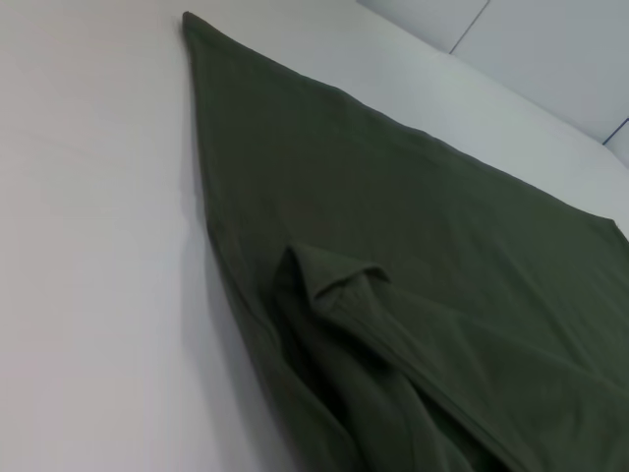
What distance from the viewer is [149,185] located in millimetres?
292

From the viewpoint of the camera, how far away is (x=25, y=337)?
0.650 feet

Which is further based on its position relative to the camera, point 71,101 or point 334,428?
point 71,101

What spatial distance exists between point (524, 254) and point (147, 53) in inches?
12.44

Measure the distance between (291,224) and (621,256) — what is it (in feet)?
1.375

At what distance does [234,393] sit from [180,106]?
0.201m

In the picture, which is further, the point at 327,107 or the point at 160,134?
the point at 327,107

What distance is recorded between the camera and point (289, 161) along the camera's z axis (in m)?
0.382

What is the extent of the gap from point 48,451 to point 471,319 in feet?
0.814

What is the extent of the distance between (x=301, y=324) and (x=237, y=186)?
99mm

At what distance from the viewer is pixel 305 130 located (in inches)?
16.87

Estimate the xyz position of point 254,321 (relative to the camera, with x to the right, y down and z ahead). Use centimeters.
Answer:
(-2.3, 3.5, 25.6)

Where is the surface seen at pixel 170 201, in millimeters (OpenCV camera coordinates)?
(-67, -19, 292)

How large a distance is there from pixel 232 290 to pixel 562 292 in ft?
0.987

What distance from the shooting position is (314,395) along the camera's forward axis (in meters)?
0.244

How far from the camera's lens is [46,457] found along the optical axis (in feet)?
0.572

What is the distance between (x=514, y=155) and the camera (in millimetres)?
677

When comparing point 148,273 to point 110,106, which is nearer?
point 148,273

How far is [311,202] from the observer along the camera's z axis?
0.360 metres

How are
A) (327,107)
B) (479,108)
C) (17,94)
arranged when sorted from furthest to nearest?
(479,108)
(327,107)
(17,94)

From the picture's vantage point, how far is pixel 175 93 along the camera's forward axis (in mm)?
372

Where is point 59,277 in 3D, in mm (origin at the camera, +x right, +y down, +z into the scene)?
(-92, 14, 223)

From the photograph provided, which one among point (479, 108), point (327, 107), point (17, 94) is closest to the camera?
point (17, 94)
